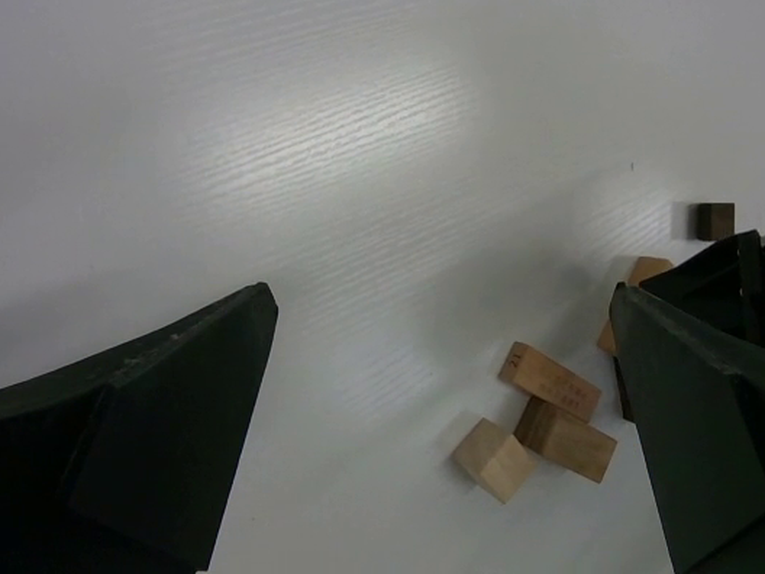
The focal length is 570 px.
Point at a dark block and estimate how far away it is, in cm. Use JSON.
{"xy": [715, 218], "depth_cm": 43.3}
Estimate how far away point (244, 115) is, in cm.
26.4
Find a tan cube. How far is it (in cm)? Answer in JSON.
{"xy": [490, 454], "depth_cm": 31.8}
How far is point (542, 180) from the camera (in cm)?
36.2
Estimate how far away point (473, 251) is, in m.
0.336
